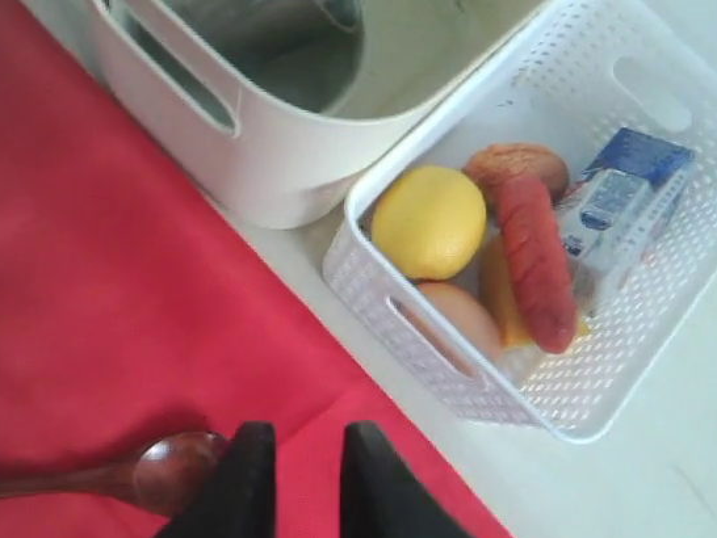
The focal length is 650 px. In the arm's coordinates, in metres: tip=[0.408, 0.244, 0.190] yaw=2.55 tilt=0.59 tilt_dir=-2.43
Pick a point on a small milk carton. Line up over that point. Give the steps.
Small milk carton: pixel (617, 197)
Going straight down, the gripper lands at: (225, 440)
Gap right in the image ≈ 0.199 m
Gap up in the image ≈ 0.129 m
Image right, in the arm's axes = (cos(yaw), sin(yaw)) = (cos(2.55), sin(2.55)) = (-0.830, 0.558)
Image up, in the arm's axes = (-sin(yaw), cos(yaw)) = (-0.558, -0.830)
Move = gap right · image right + gap up · image up = 0.199 · (-0.830, 0.558) + 0.129 · (-0.558, -0.830) = (-0.237, 0.004) m
Goal = tip + move = (0.408, 0.244) + (-0.237, 0.004) = (0.171, 0.248) m
Length of the move = √((-0.237)² + 0.004²) = 0.237 m
Already lined up (within 0.02 m)? 0.237 ≥ 0.02, so no
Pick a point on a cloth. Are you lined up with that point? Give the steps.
Cloth: pixel (47, 263)
Going straight down, the gripper lands at: (225, 440)
Gap right in the image ≈ -0.090 m
Gap up in the image ≈ 0.084 m
Image right, in the arm's axes = (cos(yaw), sin(yaw)) = (cos(2.55), sin(2.55)) = (-0.830, 0.558)
Image up, in the arm's axes = (-sin(yaw), cos(yaw)) = (-0.558, -0.830)
Move = gap right · image right + gap up · image up = -0.090 · (-0.830, 0.558) + 0.084 · (-0.558, -0.830) = (0.028, -0.120) m
Goal = tip + move = (0.408, 0.244) + (0.028, -0.120) = (0.436, 0.124) m
Length of the move = √(0.028² + (-0.120)²) = 0.123 m
Lined up (within 0.02 m)? 0.123 ≥ 0.02, so no
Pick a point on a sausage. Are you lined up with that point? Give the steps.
Sausage: pixel (535, 263)
Going straight down, the gripper lands at: (225, 440)
Gap right in the image ≈ 0.144 m
Gap up in the image ≈ 0.087 m
Image right, in the arm's axes = (cos(yaw), sin(yaw)) = (cos(2.55), sin(2.55)) = (-0.830, 0.558)
Image up, in the arm's axes = (-sin(yaw), cos(yaw)) = (-0.558, -0.830)
Move = gap right · image right + gap up · image up = 0.144 · (-0.830, 0.558) + 0.087 · (-0.558, -0.830) = (-0.168, 0.008) m
Goal = tip + move = (0.408, 0.244) + (-0.168, 0.008) = (0.240, 0.252) m
Length of the move = √((-0.168)² + 0.008²) = 0.168 m
Lined up (within 0.02 m)? 0.168 ≥ 0.02, so no
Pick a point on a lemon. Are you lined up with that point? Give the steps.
Lemon: pixel (427, 221)
Going straight down, the gripper lands at: (225, 440)
Gap right in the image ≈ 0.092 m
Gap up in the image ≈ 0.107 m
Image right, in the arm's axes = (cos(yaw), sin(yaw)) = (cos(2.55), sin(2.55)) = (-0.830, 0.558)
Image up, in the arm's axes = (-sin(yaw), cos(yaw)) = (-0.558, -0.830)
Move = gap right · image right + gap up · image up = 0.092 · (-0.830, 0.558) + 0.107 · (-0.558, -0.830) = (-0.136, -0.037) m
Goal = tip + move = (0.408, 0.244) + (-0.136, -0.037) = (0.272, 0.207) m
Length of the move = √((-0.136)² + (-0.037)²) = 0.141 m
Lined up (within 0.02 m)? 0.141 ≥ 0.02, so no
